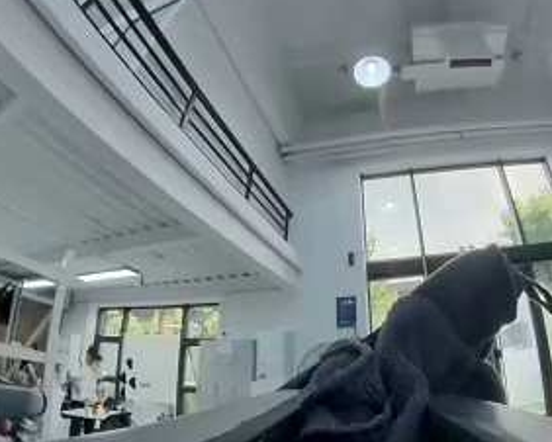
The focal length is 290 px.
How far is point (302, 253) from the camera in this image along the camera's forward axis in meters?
4.75

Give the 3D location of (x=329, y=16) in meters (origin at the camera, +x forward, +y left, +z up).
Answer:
(4.125, -0.661, 3.178)

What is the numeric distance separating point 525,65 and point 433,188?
9.560 feet

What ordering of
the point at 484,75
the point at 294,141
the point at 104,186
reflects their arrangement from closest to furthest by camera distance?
the point at 104,186 < the point at 484,75 < the point at 294,141

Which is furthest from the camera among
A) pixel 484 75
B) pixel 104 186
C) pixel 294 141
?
pixel 294 141

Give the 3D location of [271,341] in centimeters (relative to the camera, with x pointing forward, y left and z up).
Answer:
(396.3, 11.7, -164.9)

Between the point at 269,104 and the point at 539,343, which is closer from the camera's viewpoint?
the point at 539,343

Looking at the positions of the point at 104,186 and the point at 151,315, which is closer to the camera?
the point at 104,186

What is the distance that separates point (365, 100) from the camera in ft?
17.46

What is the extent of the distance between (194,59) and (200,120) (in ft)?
2.74

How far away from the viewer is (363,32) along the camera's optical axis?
13.887ft

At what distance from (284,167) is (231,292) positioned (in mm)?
2420

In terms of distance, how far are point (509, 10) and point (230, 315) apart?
6653 mm

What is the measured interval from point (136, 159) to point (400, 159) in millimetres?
4318

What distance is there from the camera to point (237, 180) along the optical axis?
3757mm

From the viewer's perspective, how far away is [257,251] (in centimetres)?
348.4

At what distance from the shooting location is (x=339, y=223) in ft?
15.67

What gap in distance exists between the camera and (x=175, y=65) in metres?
2.71

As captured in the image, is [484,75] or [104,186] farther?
[484,75]

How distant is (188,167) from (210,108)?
3.489 feet

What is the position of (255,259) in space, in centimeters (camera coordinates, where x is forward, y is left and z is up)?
(342.7, 24.0, -43.0)

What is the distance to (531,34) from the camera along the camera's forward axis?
330.6 centimetres

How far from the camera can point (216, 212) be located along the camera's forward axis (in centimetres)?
281.8
